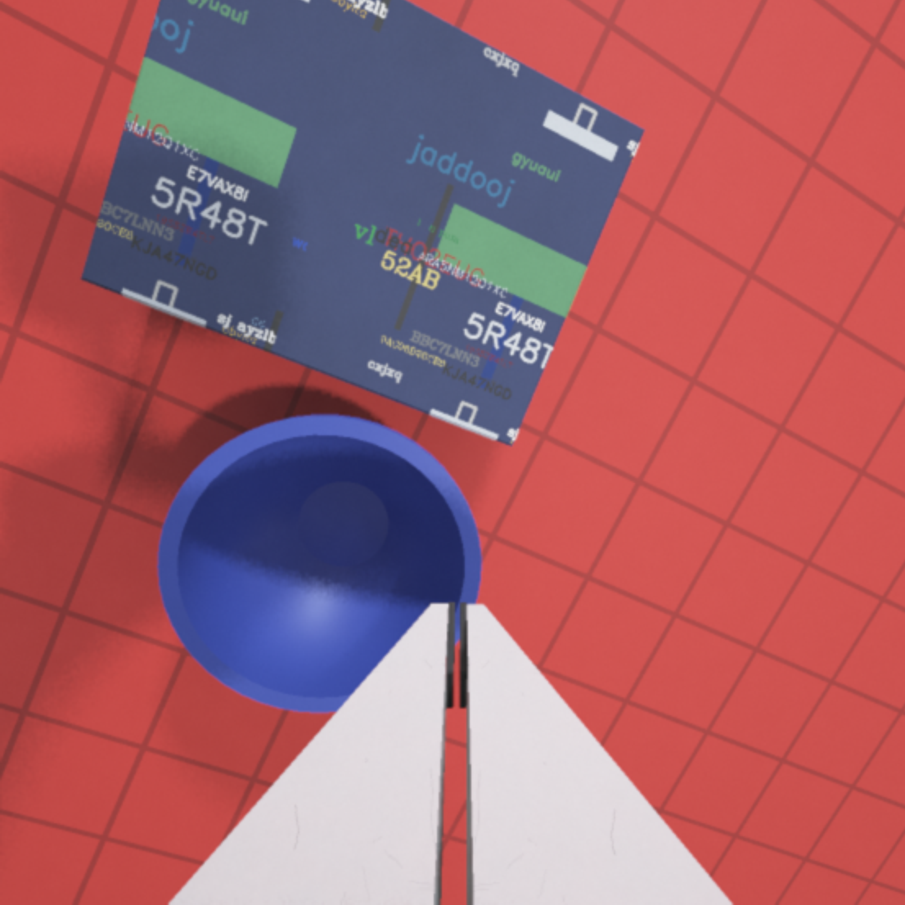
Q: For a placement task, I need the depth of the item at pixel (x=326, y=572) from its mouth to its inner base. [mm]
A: 39
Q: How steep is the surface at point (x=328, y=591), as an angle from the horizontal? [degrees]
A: 43
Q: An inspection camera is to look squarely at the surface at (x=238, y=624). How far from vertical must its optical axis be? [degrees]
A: 72
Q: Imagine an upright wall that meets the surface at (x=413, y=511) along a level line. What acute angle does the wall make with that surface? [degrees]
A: 44
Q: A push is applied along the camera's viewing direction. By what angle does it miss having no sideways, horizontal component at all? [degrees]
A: 12
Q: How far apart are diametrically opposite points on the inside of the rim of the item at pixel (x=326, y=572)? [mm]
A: 77
